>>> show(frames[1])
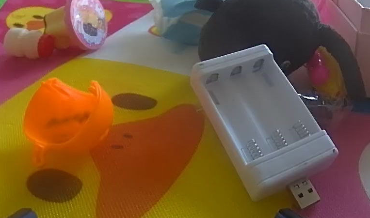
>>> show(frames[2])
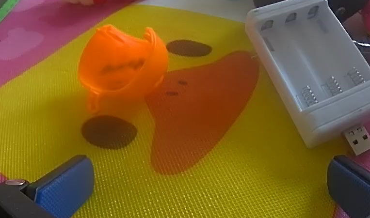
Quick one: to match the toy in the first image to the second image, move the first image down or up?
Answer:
up
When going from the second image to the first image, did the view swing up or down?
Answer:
up
